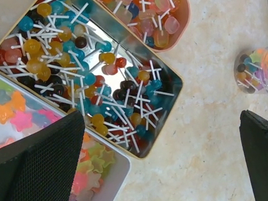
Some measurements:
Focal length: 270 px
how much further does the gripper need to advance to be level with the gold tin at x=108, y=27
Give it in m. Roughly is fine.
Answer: 0.17 m
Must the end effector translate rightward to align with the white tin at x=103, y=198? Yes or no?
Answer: No
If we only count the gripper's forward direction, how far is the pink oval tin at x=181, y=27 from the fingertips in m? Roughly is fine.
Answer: 0.21 m
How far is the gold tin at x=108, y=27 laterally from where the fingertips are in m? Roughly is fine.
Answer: Left: 0.06 m
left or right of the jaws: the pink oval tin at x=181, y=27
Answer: Right
